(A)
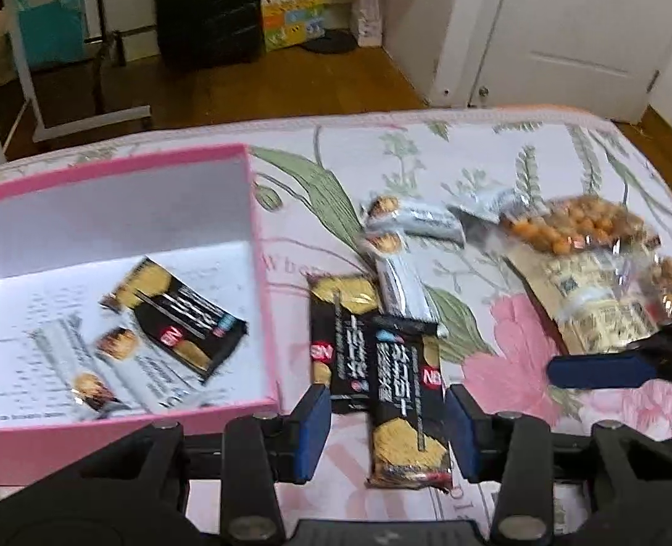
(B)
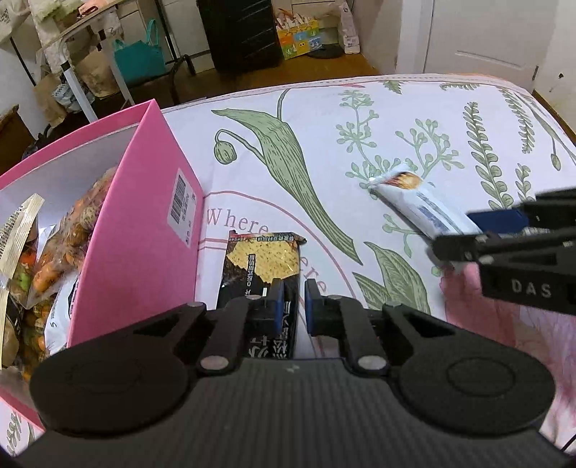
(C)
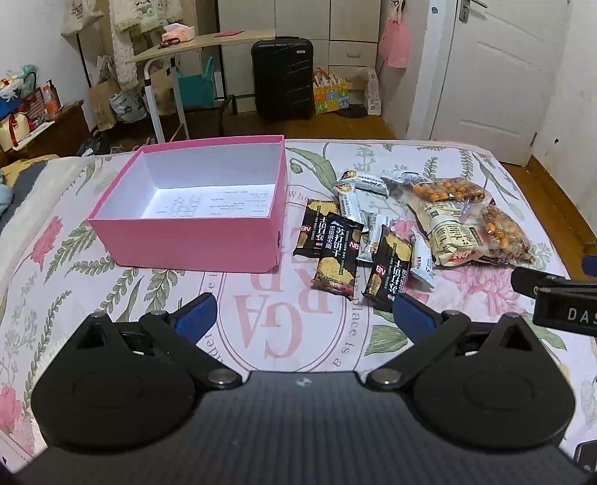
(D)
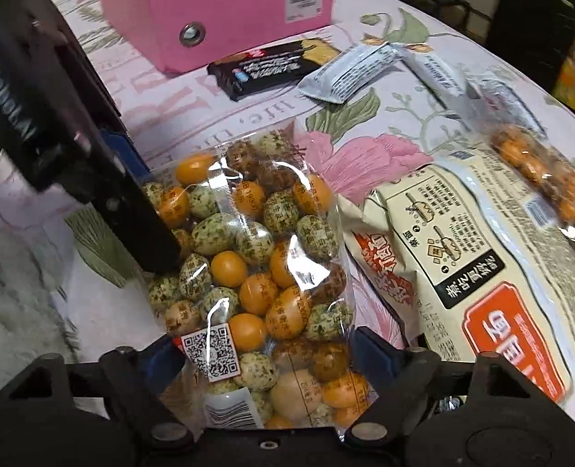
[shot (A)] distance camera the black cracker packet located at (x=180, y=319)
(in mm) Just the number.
342
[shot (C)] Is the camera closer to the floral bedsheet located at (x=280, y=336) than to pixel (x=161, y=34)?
Yes
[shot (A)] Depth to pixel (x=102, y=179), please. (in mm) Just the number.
320
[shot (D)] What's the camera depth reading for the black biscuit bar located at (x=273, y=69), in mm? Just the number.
269
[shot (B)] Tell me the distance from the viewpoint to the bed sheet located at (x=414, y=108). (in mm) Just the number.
282
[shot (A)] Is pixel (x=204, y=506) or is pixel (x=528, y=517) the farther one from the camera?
pixel (x=204, y=506)
